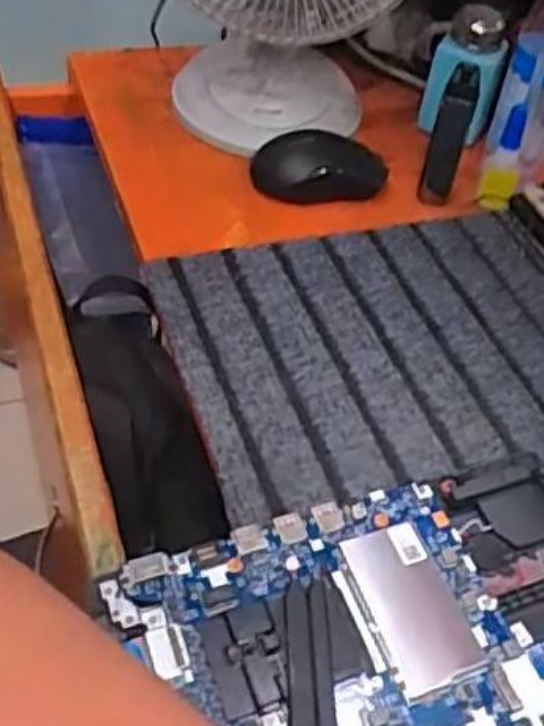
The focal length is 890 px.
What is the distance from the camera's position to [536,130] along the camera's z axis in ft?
2.15

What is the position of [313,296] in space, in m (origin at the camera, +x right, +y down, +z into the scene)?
(0.027, -0.043, 0.575)

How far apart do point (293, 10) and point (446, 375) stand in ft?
1.01

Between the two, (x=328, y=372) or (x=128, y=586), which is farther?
(x=328, y=372)

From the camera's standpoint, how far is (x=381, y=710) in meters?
0.38

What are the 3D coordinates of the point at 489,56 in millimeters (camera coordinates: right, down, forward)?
(179, -252, 704)

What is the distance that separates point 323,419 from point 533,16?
1.200 ft

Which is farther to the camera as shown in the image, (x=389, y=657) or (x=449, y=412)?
(x=449, y=412)

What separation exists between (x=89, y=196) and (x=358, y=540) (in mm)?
475

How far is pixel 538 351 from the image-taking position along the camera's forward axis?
56.0 centimetres

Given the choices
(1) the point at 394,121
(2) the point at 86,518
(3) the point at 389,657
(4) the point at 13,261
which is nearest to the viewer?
(3) the point at 389,657

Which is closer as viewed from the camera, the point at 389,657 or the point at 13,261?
the point at 389,657

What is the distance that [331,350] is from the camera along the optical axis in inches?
21.29

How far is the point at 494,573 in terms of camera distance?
0.44 meters

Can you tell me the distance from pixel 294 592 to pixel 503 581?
10.4cm

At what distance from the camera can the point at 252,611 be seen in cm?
40.7

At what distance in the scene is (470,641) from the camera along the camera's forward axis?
40.9 cm

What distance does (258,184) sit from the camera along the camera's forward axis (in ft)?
2.13

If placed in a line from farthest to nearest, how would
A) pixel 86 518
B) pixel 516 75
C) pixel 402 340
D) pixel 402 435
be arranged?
1. pixel 516 75
2. pixel 402 340
3. pixel 402 435
4. pixel 86 518

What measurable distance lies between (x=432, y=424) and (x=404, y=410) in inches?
0.71

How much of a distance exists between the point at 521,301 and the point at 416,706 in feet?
0.99

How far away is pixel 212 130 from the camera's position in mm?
698

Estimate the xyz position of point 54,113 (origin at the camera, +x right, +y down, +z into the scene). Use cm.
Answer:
(-19.3, -22.2, 78.8)
